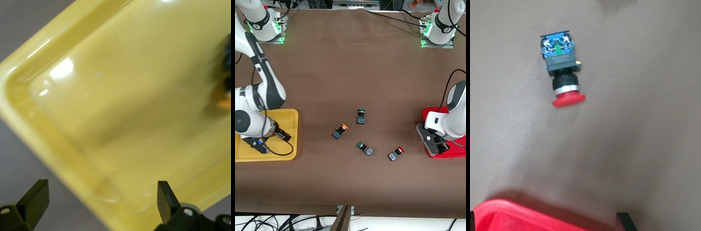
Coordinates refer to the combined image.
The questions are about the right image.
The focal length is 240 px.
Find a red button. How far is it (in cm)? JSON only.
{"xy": [561, 69], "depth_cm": 26.3}
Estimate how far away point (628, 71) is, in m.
0.291
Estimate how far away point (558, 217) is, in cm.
29.0
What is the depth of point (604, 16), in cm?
28.9
